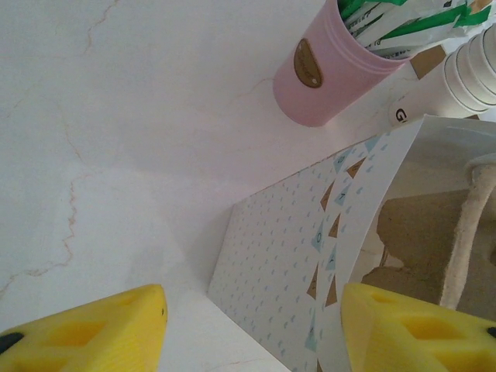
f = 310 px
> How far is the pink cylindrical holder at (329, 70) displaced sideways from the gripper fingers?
To line the gripper up with the pink cylindrical holder, it needs to move 81 millimetres to the right.
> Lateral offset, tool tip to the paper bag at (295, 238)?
Laterally, the paper bag at (295, 238) lies away from the gripper tips by 23 millimetres to the right.
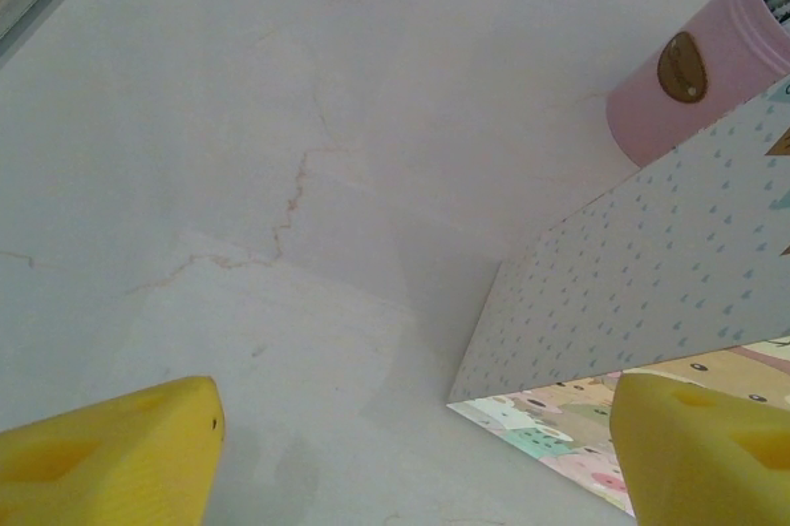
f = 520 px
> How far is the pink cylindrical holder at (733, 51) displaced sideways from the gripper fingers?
To line the gripper up with the pink cylindrical holder, it needs to move 215 millimetres to the right.
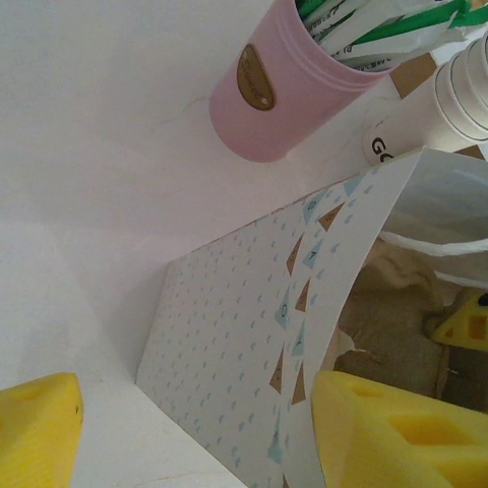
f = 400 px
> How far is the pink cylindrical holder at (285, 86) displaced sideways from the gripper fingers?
To line the gripper up with the pink cylindrical holder, it needs to move 71 millimetres to the right.
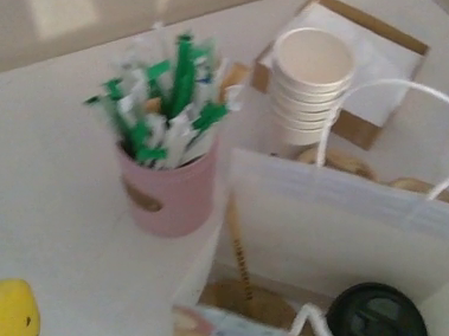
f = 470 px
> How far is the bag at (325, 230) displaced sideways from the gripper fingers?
To line the gripper up with the bag, it needs to move 49 millimetres to the right.
